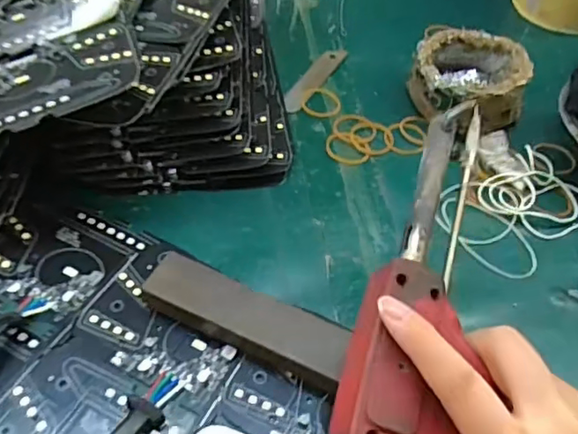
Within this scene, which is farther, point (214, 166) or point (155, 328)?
point (214, 166)

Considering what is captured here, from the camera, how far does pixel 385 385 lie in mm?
225

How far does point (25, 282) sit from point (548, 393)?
271 millimetres

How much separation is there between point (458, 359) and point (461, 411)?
1.9 cm

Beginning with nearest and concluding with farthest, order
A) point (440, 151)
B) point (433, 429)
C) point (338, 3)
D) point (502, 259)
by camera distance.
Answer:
point (433, 429), point (440, 151), point (502, 259), point (338, 3)

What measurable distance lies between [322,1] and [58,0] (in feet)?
0.815

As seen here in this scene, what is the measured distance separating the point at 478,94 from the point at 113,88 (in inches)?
9.81

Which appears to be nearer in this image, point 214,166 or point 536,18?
point 214,166

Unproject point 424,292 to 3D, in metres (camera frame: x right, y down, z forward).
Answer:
(0.057, 0.032, 0.243)

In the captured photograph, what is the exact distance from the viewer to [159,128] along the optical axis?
0.376m

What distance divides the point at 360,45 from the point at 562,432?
38.2 centimetres

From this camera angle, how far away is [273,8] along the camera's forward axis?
53.2 centimetres

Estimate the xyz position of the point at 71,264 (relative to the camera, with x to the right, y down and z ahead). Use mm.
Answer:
(-126, 27, 339)

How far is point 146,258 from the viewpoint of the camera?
0.344 metres

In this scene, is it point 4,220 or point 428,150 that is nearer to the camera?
point 428,150

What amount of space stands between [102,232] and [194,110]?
9.7cm

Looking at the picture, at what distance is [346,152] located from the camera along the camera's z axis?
0.416 meters

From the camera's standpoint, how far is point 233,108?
37.9 centimetres

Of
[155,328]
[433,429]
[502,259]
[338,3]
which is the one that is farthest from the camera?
[338,3]

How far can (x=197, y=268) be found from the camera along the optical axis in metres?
0.325

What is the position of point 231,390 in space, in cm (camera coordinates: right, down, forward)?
(-2.9, 8.7, 29.3)

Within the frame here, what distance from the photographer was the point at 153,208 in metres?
0.372

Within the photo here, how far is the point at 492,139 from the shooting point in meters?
0.419
